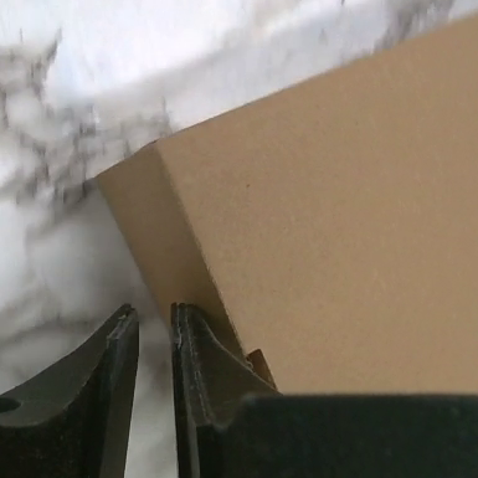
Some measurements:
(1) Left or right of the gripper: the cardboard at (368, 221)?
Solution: It's right for the cardboard at (368, 221).
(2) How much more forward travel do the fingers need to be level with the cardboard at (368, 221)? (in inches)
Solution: Approximately 0.7 in.
